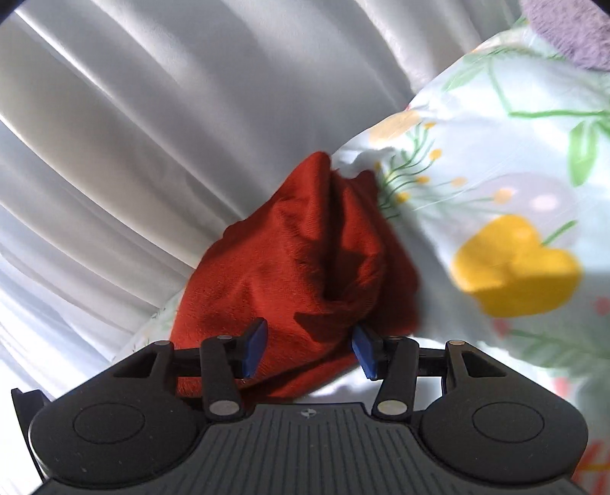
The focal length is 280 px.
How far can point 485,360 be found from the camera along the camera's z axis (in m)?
0.07

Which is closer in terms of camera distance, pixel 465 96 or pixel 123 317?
pixel 465 96

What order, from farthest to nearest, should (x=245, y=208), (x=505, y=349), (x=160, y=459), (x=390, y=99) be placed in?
(x=245, y=208) → (x=390, y=99) → (x=505, y=349) → (x=160, y=459)

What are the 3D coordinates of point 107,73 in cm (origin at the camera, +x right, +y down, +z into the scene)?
(-28.9, -26.8, 26.6)

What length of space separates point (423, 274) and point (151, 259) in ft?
1.72

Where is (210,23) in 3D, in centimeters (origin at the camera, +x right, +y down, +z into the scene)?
(-12.7, -30.7, 25.9)

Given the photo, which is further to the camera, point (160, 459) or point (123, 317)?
point (123, 317)

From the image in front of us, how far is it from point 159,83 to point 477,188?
0.41m

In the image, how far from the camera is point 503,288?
0.12 meters

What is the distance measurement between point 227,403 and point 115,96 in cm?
44.9

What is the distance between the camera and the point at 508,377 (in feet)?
0.19

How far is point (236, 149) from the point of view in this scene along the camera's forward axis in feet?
1.33

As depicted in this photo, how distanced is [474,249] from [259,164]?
1.178ft

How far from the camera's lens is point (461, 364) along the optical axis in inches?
2.80

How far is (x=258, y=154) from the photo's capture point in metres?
0.42

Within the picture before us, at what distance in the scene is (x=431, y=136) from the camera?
0.751 feet

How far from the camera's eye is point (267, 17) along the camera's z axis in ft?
0.87

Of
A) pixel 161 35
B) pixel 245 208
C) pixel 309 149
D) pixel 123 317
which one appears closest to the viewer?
pixel 161 35

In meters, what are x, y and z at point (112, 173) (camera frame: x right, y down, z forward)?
(-0.322, -0.141, 0.372)

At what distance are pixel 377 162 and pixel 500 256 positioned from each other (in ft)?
0.54

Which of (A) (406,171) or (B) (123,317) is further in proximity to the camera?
(B) (123,317)

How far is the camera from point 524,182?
0.14m

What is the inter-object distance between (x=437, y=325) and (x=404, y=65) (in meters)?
0.36
